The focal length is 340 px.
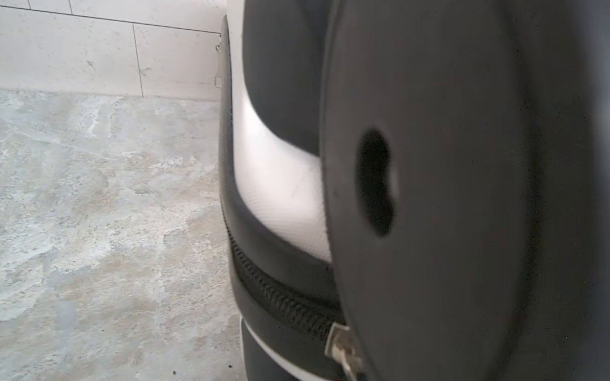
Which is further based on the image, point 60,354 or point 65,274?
point 65,274

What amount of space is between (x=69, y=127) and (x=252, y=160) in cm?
37.2

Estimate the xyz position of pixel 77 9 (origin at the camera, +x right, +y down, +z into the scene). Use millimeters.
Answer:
(-255, -191, 438)

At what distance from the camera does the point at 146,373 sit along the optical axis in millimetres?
195

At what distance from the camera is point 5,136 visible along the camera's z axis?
359mm

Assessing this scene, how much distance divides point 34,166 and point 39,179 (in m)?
0.022

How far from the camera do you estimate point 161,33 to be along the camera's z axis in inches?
18.78

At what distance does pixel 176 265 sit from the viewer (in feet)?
0.847

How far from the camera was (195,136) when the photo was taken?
1.324 ft

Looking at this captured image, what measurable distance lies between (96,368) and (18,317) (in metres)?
0.060

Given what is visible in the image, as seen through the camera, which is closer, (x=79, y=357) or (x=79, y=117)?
(x=79, y=357)

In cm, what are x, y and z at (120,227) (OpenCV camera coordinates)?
(-14.0, 2.8, 28.3)

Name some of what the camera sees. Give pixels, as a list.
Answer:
- big blurred wheel [479, 165]

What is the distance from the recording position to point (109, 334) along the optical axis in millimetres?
212

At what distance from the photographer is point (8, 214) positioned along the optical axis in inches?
11.02

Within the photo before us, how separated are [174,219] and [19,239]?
98 millimetres

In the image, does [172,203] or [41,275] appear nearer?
[41,275]

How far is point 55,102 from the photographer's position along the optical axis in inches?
16.64
